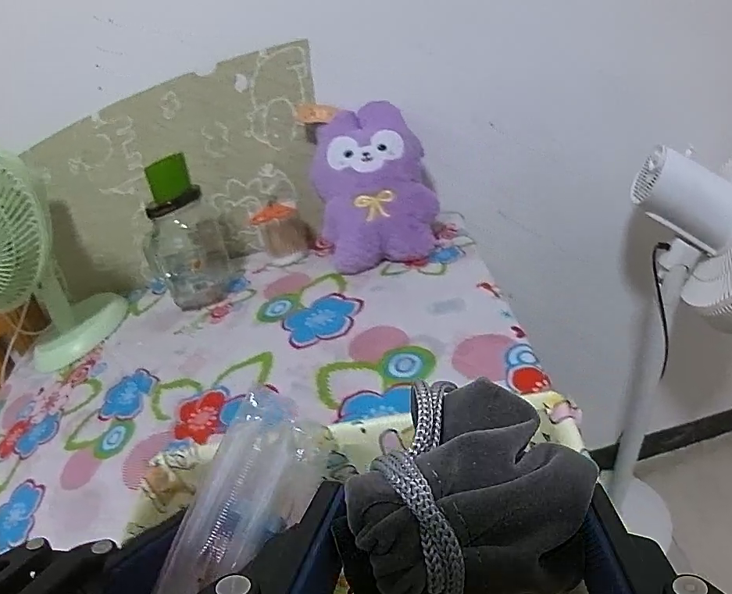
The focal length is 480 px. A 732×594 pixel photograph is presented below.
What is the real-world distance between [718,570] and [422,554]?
1076 mm

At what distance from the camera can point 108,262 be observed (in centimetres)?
69.5

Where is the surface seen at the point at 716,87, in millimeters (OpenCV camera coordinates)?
(529, -369, 570)

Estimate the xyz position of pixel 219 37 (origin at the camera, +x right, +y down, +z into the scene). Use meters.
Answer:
(-0.208, -0.348, 0.559)

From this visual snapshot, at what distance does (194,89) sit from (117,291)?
0.34 meters

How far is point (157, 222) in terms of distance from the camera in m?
0.53

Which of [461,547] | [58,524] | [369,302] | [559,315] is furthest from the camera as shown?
[559,315]

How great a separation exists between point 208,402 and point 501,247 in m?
0.49

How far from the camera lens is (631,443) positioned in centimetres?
75.8

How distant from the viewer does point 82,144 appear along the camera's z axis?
60.7 centimetres

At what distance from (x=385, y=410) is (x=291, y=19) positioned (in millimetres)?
509

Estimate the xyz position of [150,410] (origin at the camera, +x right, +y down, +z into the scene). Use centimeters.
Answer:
(-21.0, 9.8, 41.9)

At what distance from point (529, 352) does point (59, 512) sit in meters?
0.43

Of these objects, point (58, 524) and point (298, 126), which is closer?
point (58, 524)

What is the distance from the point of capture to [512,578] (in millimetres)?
79

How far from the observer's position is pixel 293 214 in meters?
0.59

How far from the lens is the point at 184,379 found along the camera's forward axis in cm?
44.8

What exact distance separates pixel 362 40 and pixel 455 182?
0.24m

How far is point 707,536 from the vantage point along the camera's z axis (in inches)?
30.33

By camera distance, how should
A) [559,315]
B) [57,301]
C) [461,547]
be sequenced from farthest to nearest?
[559,315]
[57,301]
[461,547]

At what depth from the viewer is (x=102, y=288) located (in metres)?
0.72

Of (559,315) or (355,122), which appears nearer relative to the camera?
(355,122)

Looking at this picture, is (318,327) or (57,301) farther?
(57,301)
